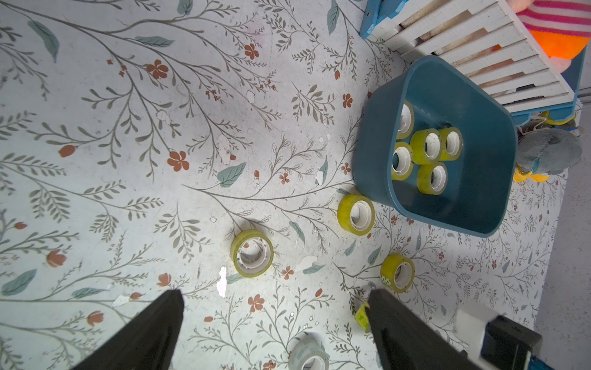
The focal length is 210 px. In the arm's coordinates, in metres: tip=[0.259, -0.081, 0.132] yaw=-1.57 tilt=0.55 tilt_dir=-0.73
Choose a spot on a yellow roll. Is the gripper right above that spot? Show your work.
Yellow roll: at (355, 213)
Where the gripper would land: (233, 226)
Gap right in the picture ~ 0.157 m
Gap up in the picture ~ 0.001 m
Picture right, in the arm's axes = (cos(yaw), sin(yaw)) = (cos(-1.57), sin(-1.57)) = (0.001, -1.000)
Picture up, in the arm's axes = (-sin(yaw), cos(yaw)) = (1.000, 0.001)
Move = gap right * picture right + gap up * picture up = 0.157 * (0.001, -1.000) + 0.001 * (1.000, 0.001) = (0.001, -0.157) m
New position = tip + move = (0.259, -0.081) + (0.001, -0.157) = (0.260, -0.238) m
Distance to move = sqrt(0.001**2 + (-0.157)**2) = 0.157 m
Lined up (within 0.02 m)? 0.157 >= 0.02, so no
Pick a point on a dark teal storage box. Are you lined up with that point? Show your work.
Dark teal storage box: at (444, 96)
Where the gripper would land: (233, 226)
Gap right in the picture ~ 0.279 m
Gap up in the picture ~ 0.147 m
Picture right, in the arm's axes = (cos(yaw), sin(yaw)) = (cos(-1.57), sin(-1.57)) = (0.001, -1.000)
Picture up, in the arm's axes = (-sin(yaw), cos(yaw)) = (1.000, 0.001)
Move = gap right * picture right + gap up * picture up = 0.279 * (0.001, -1.000) + 0.147 * (1.000, 0.001) = (0.147, -0.279) m
New position = tip + move = (0.259, -0.081) + (0.147, -0.279) = (0.406, -0.360) m
Distance to move = sqrt(0.147**2 + (-0.279)**2) = 0.315 m
Lined up (within 0.02 m)? 0.315 >= 0.02, so no
